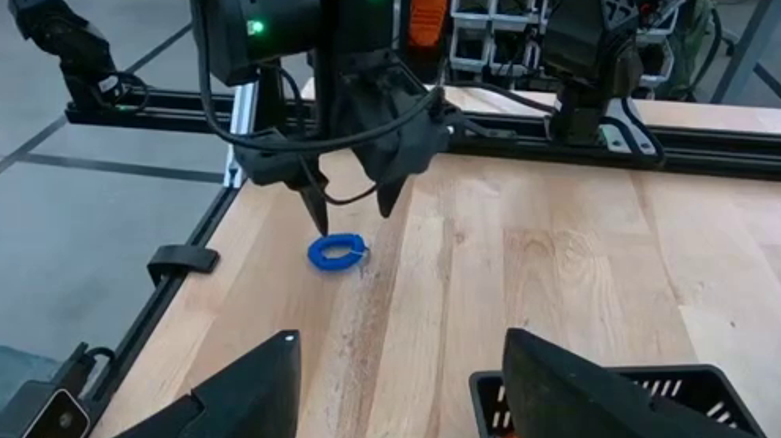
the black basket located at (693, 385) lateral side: Right
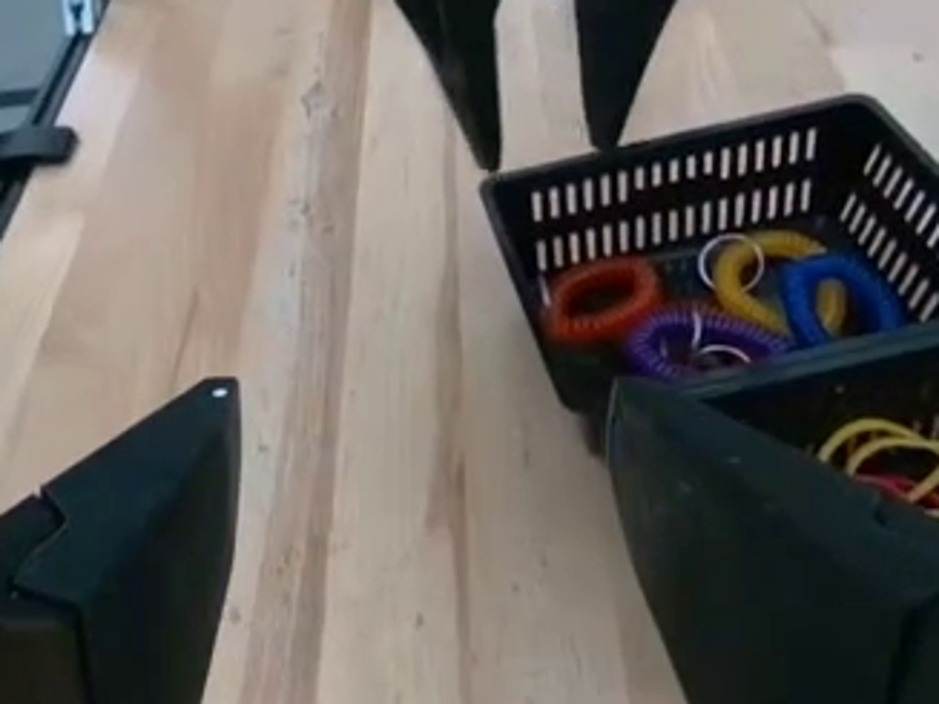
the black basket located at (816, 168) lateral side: Right
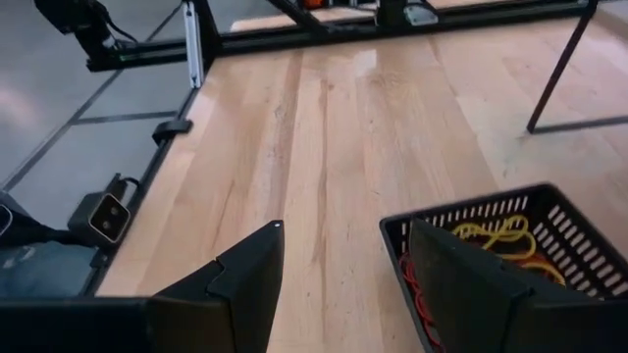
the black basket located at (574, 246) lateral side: Right
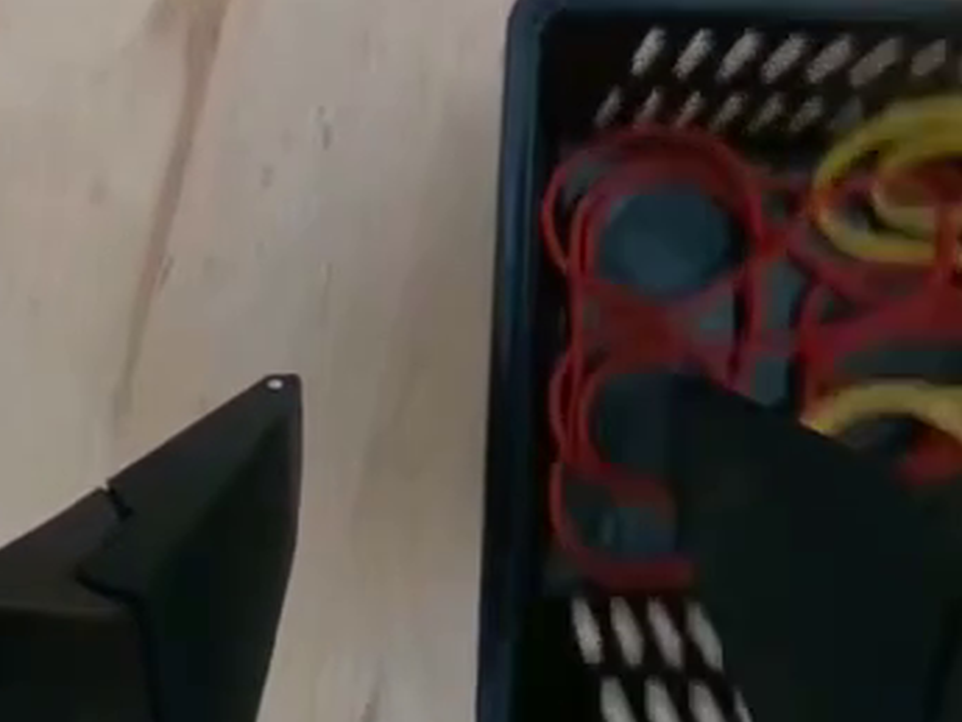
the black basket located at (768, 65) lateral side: Right
